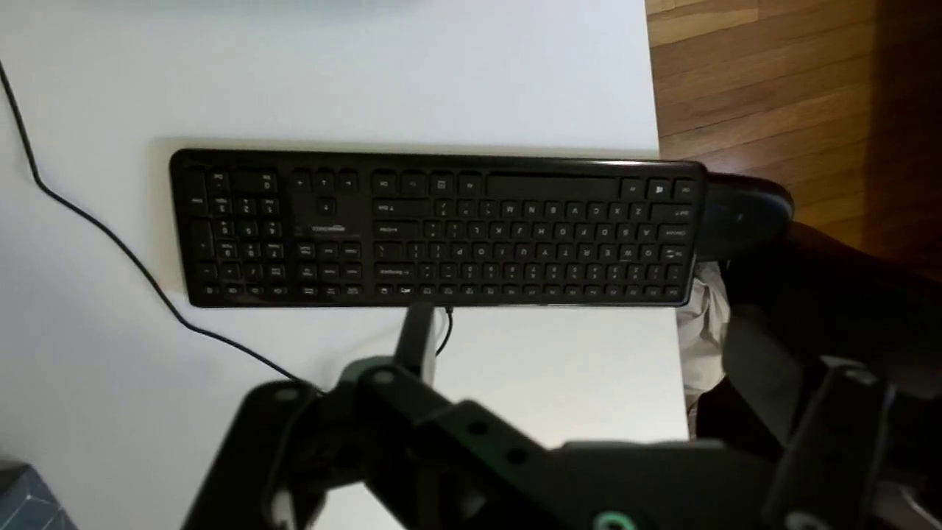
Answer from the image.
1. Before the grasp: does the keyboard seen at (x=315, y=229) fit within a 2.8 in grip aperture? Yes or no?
no
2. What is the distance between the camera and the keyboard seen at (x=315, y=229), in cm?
45.8 cm
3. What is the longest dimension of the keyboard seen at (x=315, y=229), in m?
0.446 m
